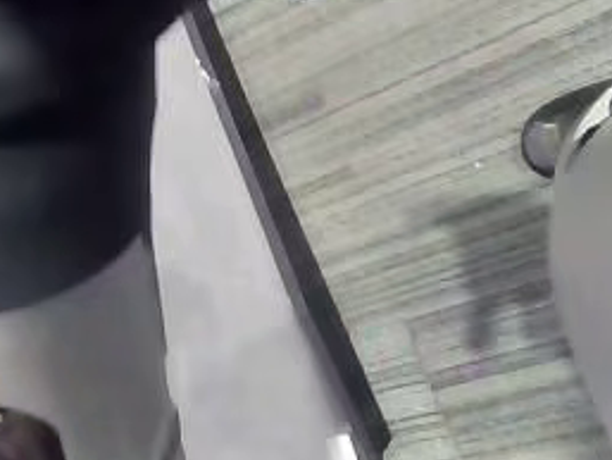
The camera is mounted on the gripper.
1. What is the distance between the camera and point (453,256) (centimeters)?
Depth: 65.5 cm.
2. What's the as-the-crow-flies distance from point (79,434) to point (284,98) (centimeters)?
~63.5 cm
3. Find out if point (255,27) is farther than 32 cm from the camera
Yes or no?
Yes
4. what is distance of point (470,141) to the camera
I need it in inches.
Looks like 25.2 in.
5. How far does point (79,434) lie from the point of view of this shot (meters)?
0.069 m.
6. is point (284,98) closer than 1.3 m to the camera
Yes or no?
Yes
